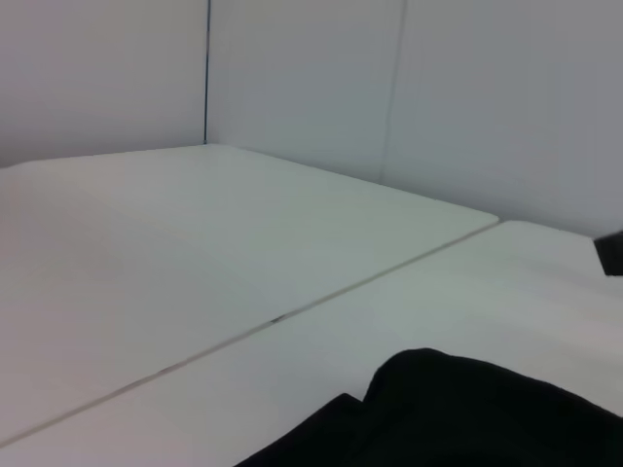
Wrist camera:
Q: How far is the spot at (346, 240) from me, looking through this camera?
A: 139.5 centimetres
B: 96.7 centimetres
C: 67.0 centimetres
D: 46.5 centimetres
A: C
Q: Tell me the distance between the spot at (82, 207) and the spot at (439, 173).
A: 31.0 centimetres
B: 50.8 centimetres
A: B
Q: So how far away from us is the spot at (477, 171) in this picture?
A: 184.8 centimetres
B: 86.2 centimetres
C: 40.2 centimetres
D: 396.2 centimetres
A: B
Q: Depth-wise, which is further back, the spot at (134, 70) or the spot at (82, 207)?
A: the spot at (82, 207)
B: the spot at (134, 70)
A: B
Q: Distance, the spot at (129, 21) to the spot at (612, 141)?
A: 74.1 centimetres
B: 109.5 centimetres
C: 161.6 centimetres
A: A
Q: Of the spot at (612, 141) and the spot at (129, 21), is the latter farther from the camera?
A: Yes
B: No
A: A
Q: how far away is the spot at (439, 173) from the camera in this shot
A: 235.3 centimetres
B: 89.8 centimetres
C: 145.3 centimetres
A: B
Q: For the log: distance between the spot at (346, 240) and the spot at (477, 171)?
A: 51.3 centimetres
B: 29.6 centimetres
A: B
